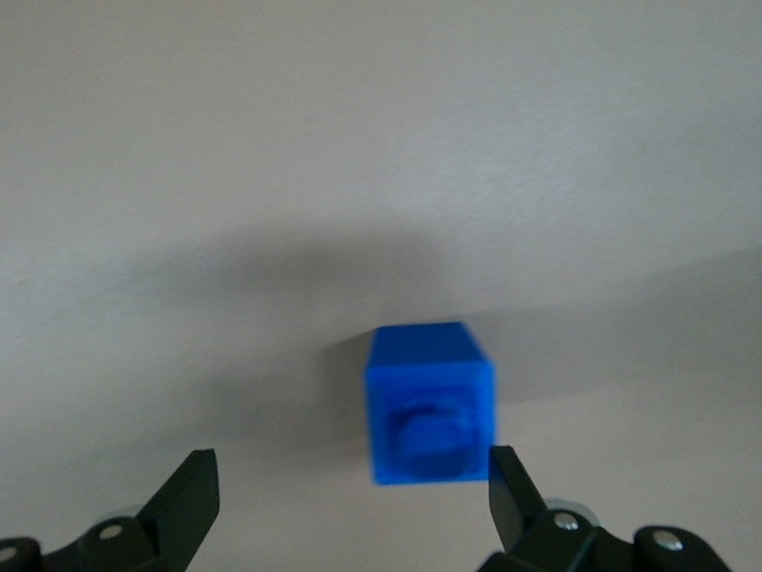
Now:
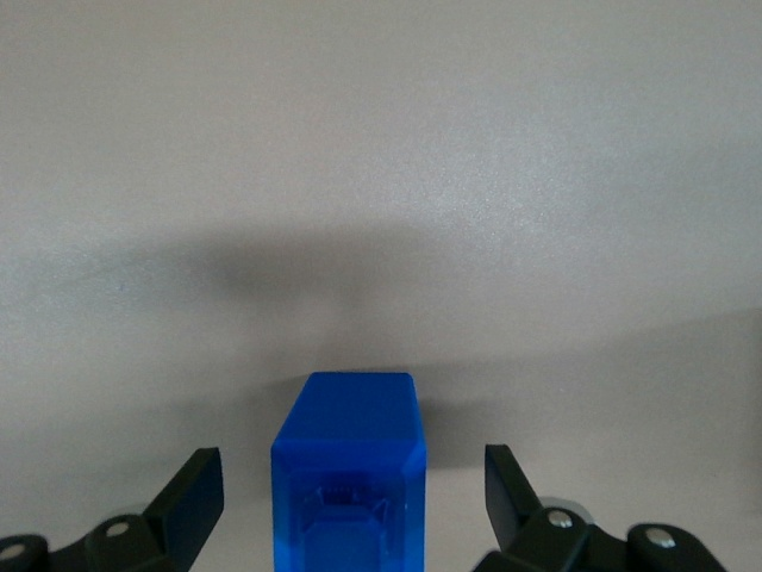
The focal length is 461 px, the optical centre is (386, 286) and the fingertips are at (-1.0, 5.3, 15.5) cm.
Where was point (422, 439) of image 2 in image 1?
[488, 361]
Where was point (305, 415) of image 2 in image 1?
[383, 353]
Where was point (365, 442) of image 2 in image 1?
[443, 365]
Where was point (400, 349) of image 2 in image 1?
[451, 304]
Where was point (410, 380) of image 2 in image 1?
[466, 326]
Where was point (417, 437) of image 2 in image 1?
[483, 360]
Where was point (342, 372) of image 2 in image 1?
[403, 325]
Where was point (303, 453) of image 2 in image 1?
[393, 378]
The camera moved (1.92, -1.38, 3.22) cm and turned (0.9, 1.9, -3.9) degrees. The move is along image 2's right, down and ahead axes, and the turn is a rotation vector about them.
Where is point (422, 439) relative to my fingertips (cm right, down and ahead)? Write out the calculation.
Same point in image 1: (488, 361)
Lens distortion: small
With the camera's turn undone = (488, 361) rotated by (-0.9, -1.9, 3.9) degrees = (467, 374)
Disparity in y = 374 − 439 = -65 px
Pixels from centre = 374 − 286 = 88 px
Depth = (focal length × move down − pixels from centre × move ahead) / disparity = (461 × (-1.38) − 88 × 3.22) / (-65) = (-636.18 − 283.36) / (-65) = -919.54 / (-65) = 14.1 cm
Right of the camera = (x − centre x) × depth / focal length = (422 − 386) × 14.1 / 461 = 1.1 cm
Down from the camera = (y − centre y) × depth / focal length = (439 − 286) × 14.1 / 461 = 4.7 cm
Offset = (right, down, depth) − fingertips = (1.1, 4.7, 14.1) − (-1.0, 5.3, 15.5) = (2.1, -0.6, -1.4) cm
Between the fingers? maybe
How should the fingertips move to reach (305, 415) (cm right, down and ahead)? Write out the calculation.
Same point in image 1: (383, 353)
Lens distortion: small
With the camera's turn undone = (383, 353) rotated by (-0.9, -1.9, 3.9) degrees = (363, 360)
Disparity in x = 363 − 305 = 58 px
Pixels from centre = 363 − 386 = -23 px
Depth = (focal length × move right − pixels from centre × move ahead) / disparity = (461 × 1.92 − (-23) × 3.22) / 58 = (885.12 − (-74.06)) / 58 = 959.18 / 58 = 16.5 cm
Right of the camera = (x − centre x) × depth / focal length = (305 − 386) × 16.5 / 461 = -2.9 cm
Down from the camera = (y − centre y) × depth / focal length = (415 − 286) × 16.5 / 461 = 4.6 cm
Offset = (right, down, depth) − fingertips = (-2.9, 4.6, 16.5) − (-1.0, 5.3, 15.5) = (-1.9, -0.7, 1.0) cm
Between the fingers? maybe
